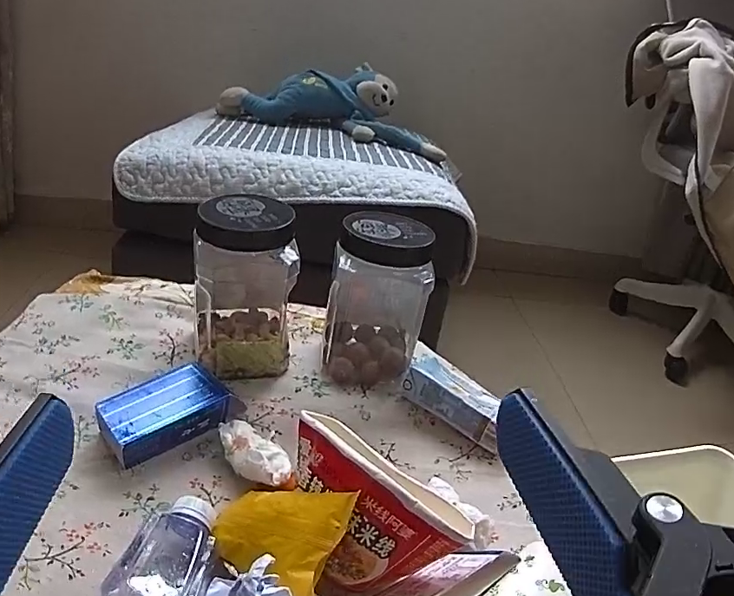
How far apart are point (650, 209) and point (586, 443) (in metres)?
0.932

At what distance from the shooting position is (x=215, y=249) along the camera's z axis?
0.457m

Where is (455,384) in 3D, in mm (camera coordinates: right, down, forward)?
(90, 88, 536)

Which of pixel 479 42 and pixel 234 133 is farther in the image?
pixel 479 42

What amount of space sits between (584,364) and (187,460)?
3.205 ft

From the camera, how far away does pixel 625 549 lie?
7.2 cm

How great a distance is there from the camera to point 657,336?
1.310 m

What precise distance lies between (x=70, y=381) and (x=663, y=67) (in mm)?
1344

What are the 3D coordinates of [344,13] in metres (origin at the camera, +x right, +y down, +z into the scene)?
(-0.038, -0.691, 1.178)

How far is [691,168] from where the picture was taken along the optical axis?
0.929 metres

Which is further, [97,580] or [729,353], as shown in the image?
[729,353]

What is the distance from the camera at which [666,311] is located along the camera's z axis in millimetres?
1461

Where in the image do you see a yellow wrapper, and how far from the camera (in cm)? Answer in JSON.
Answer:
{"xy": [279, 537], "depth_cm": 31.2}

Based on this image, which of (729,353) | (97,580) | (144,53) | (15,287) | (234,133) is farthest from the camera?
(729,353)

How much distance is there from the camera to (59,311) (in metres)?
0.555

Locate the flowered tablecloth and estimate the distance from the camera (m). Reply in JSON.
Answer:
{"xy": [88, 372], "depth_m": 0.481}

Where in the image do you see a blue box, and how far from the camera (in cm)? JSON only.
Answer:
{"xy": [167, 411], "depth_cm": 40.7}

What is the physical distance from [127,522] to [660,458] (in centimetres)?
51.9

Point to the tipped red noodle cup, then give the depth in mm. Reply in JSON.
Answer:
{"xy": [375, 520], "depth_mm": 313}

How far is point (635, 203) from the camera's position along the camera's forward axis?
1493 mm

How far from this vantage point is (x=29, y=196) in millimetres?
1284
